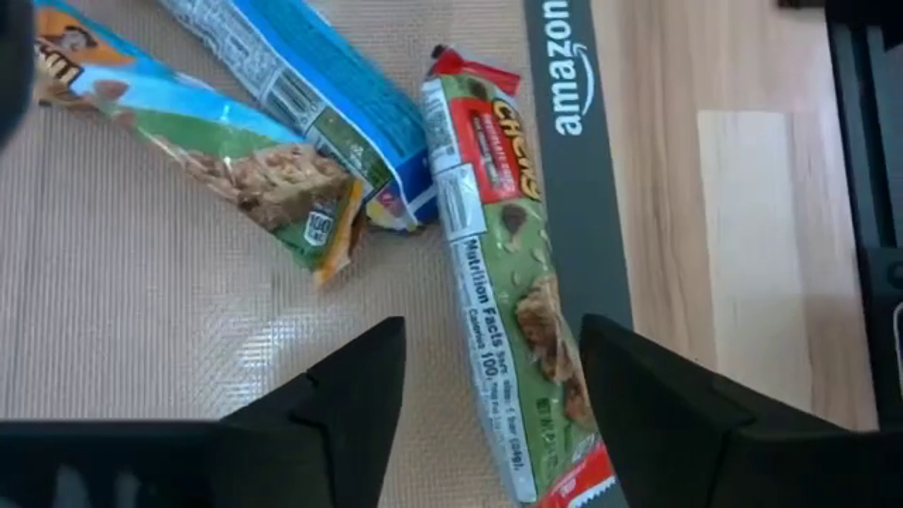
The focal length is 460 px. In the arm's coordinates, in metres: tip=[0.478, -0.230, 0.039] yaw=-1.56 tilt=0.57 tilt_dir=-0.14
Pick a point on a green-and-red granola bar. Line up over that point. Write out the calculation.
Green-and-red granola bar: at (497, 268)
Spot straight below the gripper: (488, 340)
Gap right in the picture ≈ 0.002 m
Gap up in the picture ≈ 0.019 m
Picture right, in the arm's axes = (cos(yaw), sin(yaw)) = (cos(-1.56), sin(-1.56)) = (0.011, -1.000)
Picture up, in the arm's axes = (-sin(yaw), cos(yaw)) = (1.000, 0.011)
Move = gap right × picture right + gap up × picture up = 0.002 × (0.011, -1.000) + 0.019 × (1.000, 0.011) = (0.019, -0.002) m
Goal = tip + move = (0.478, -0.230) + (0.019, -0.002) = (0.497, -0.232) m
Distance to move = √(0.019² + (-0.002)²) = 0.019 m
Already lined up (within 0.02 m)? 0.019 < 0.02, so yes
